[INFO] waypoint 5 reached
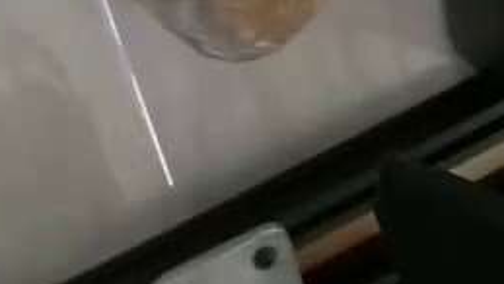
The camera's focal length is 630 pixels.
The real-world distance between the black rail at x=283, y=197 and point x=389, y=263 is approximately 6.4 centimeters.
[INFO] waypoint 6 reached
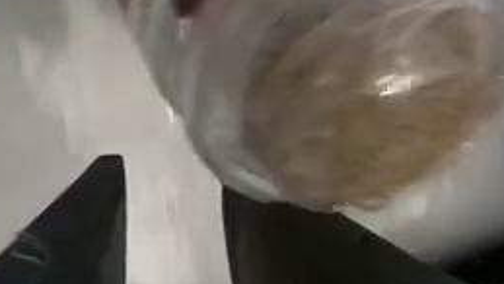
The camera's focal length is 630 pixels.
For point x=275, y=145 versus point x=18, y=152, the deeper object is point x=18, y=152.
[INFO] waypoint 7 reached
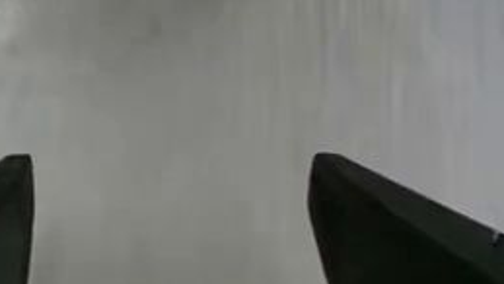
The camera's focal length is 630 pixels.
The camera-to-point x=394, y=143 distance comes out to 22.5 centimeters.
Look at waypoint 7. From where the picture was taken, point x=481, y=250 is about 8.0 centimeters away.
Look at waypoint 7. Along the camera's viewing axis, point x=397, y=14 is 23.9 centimeters out.
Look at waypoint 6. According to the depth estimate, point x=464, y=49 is 7.8 centimeters from the camera.
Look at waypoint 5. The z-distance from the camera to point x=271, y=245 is 23.2 centimeters.
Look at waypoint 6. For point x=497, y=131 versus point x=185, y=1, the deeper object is point x=497, y=131.
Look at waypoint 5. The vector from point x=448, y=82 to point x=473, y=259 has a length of 17.9 centimeters.
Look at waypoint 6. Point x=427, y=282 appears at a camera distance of 7.1 centimeters.
